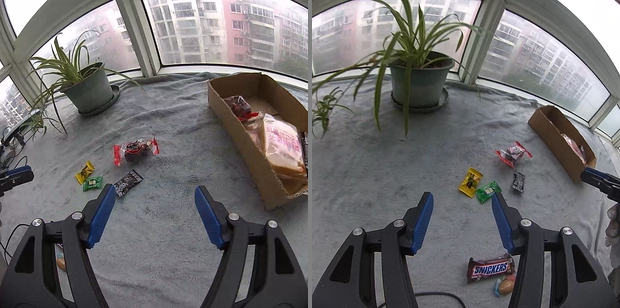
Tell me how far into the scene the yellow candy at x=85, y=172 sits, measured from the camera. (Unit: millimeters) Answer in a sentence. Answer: That's 264 millimeters.
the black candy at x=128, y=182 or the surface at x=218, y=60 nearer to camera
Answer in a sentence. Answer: That would be the black candy at x=128, y=182.
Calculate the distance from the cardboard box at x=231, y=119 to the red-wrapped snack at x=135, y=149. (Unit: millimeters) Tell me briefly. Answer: Roughly 161 millimeters in a straight line.
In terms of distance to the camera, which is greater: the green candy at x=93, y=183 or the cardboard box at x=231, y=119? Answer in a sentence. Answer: It's the green candy.
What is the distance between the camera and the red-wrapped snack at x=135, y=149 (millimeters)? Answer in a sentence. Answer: I'd say 237 millimeters.
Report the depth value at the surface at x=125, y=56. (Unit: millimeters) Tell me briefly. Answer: Estimated at 419 millimeters.
